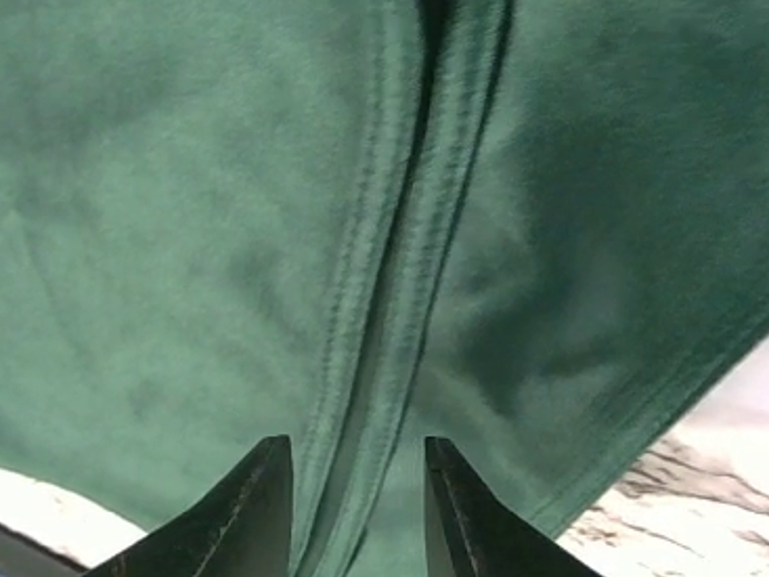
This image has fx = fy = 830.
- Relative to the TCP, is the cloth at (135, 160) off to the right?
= no
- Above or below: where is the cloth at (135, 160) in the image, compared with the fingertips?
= above
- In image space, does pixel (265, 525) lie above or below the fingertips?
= below
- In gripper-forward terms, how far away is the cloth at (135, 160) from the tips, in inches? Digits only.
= 1.9
